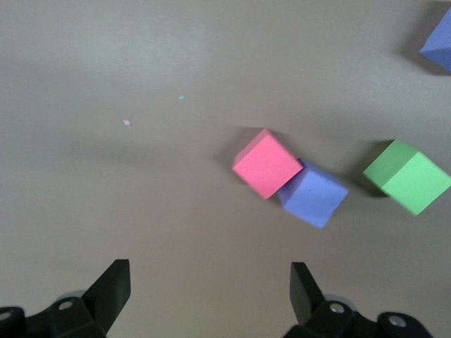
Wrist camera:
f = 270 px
- hey, is the gripper to the right of the green block near [408, 177] right now? Reply YES or NO.
- NO.
- In the photo, does the red block near [267, 162] lie right or left of the green block near [408, 177]?
- Left.
- To get to the purple block near [311, 193] in this view, which way must the green block near [408, 177] slide, left or right?
- Left.
- Would the gripper fingertips undershoot the red block near [267, 162] given a forward move of 0.1 m? Reply YES or NO.
- YES.
- Is it true that advancing the gripper 0.073 m would make its fingertips undershoot the purple block near [311, 193]? Reply YES or NO.
- YES.
- Does the gripper overshoot the green block near [408, 177] with its fingertips when it advances 0.07 m in its pointing direction? Reply YES or NO.
- NO.
